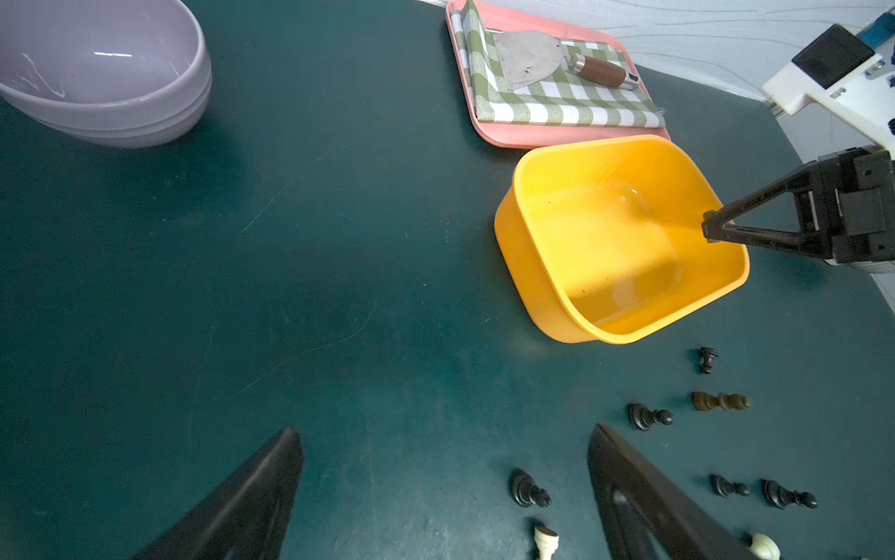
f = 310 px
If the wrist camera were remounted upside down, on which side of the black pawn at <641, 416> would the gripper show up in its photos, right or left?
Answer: right
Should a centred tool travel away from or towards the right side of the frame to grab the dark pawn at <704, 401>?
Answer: towards
